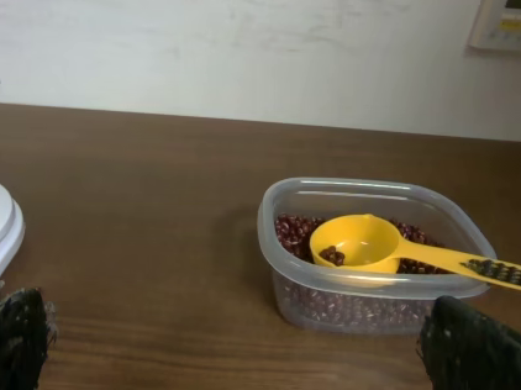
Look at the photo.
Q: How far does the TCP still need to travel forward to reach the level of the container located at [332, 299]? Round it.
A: about 13 centimetres
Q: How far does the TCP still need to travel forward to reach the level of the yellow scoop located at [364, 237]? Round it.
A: about 19 centimetres
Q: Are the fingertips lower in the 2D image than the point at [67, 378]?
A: no
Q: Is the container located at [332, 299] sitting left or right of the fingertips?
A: right
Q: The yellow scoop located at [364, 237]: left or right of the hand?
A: right
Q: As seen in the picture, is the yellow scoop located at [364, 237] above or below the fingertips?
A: above
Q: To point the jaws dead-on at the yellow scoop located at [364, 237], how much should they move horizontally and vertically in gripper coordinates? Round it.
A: 10 centimetres right, 11 centimetres down
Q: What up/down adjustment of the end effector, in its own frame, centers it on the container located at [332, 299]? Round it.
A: 12 centimetres down
